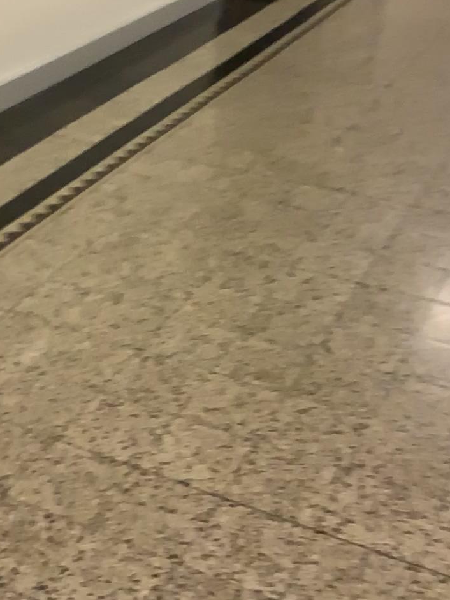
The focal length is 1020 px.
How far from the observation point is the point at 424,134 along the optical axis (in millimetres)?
3969

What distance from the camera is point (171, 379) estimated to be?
2.50 m

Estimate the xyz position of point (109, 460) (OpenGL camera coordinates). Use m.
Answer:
(-0.25, -0.34, -2.24)

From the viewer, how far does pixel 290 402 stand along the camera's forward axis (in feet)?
8.00

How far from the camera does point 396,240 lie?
3.18 m

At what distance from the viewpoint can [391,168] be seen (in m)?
3.67

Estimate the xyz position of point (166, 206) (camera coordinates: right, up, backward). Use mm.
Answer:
(-190, 303, -3330)

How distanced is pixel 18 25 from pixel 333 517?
2608 millimetres

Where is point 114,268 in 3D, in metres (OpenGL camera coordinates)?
(-0.32, 0.09, -2.96)

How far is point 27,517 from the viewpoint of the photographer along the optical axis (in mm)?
2070

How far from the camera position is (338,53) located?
484cm

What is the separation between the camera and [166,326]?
270 cm

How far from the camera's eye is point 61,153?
12.1ft
